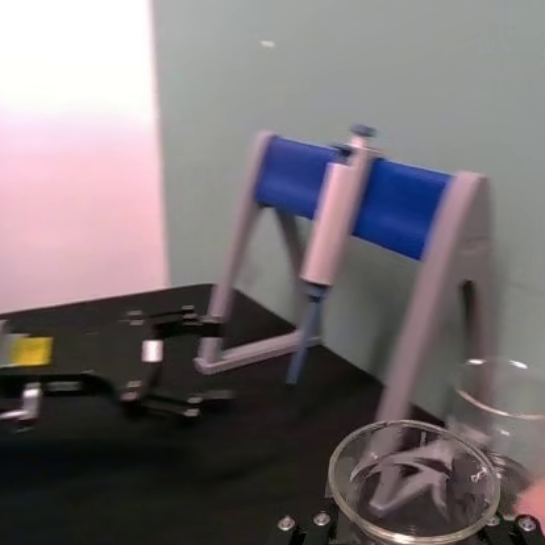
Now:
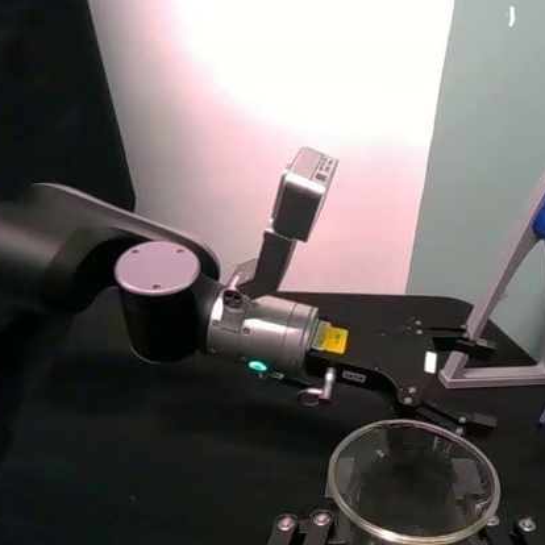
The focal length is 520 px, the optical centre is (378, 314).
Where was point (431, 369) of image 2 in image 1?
[153, 357]
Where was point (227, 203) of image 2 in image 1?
out of view
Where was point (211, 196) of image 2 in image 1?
out of view
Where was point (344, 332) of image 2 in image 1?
[47, 341]
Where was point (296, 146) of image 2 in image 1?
out of view
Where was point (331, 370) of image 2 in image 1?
[32, 386]
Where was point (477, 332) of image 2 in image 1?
[220, 311]
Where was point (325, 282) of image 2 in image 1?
[68, 293]
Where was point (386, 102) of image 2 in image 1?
[92, 82]
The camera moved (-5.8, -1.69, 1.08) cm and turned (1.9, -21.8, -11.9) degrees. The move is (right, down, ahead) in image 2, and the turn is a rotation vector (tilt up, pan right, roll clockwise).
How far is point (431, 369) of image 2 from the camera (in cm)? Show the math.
Match in image 1: (153, 357)
Lens distortion: small
With the camera's turn undone = (153, 357) rotated by (-1.9, 21.8, 11.9) degrees = (357, 346)
Parallax in x = 357 - 431 = -74 px
Pixels from centre = 357 - 378 = -21 px
Depth = (focal length × move right - pixels from centre × move ahead) / parallax = (520 × (-5.8) - (-21) × 1.08) / (-74) = (-3016 - (-22.68)) / (-74) = -2993.32 / (-74) = 40.5 cm
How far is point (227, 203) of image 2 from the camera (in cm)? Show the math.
Match in image 1: out of view, so can't triangulate
Depth ≈ 103.5 cm
